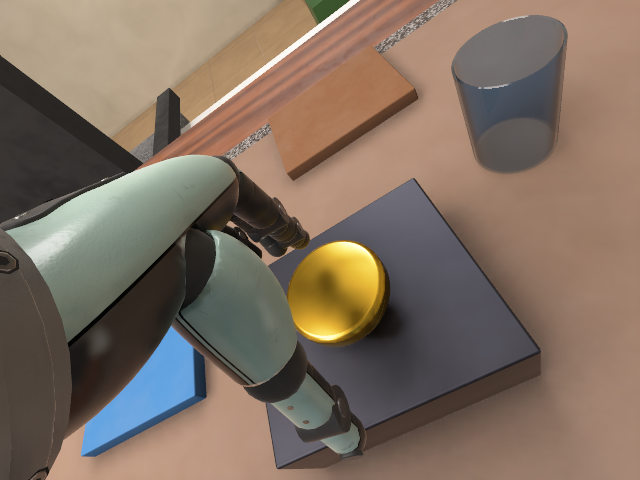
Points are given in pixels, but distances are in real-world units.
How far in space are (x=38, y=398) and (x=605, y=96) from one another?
0.401 meters

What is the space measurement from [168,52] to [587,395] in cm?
365.0

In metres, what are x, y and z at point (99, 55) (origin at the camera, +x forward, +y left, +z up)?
(2.919, 1.868, 1.563)

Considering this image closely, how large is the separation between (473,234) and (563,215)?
0.211ft

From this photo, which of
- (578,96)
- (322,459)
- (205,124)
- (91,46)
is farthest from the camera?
(91,46)

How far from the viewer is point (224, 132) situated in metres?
0.630

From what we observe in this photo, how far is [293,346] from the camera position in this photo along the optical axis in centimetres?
10.6

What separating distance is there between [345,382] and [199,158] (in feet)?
0.545

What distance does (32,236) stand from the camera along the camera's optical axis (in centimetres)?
6.1

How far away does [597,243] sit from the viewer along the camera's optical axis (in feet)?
0.797

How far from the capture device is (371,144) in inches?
15.93

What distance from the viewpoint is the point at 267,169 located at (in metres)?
0.482

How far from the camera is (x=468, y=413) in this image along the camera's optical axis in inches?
9.10

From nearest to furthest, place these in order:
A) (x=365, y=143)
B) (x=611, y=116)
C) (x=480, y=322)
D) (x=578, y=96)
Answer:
(x=480, y=322) < (x=611, y=116) < (x=578, y=96) < (x=365, y=143)

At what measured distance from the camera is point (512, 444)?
212mm

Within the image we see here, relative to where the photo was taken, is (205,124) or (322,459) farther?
(205,124)

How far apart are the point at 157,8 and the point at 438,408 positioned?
3.541 m

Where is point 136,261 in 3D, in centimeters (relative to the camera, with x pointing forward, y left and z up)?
(6.7, 3.6, -0.4)

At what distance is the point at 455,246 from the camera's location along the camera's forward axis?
22.8cm

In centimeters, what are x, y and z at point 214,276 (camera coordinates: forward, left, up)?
(8.6, 2.6, -0.9)

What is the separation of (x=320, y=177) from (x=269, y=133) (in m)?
0.157

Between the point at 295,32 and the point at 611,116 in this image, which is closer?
the point at 611,116

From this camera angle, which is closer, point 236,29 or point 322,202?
point 322,202
